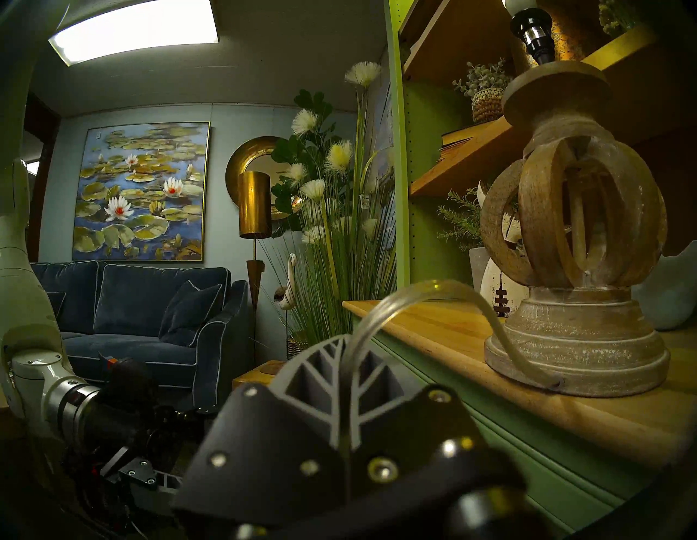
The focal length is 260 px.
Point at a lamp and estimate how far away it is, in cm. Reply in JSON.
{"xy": [252, 182], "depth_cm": 167.7}
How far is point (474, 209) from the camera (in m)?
0.532
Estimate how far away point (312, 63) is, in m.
1.902
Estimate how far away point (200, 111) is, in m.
2.112
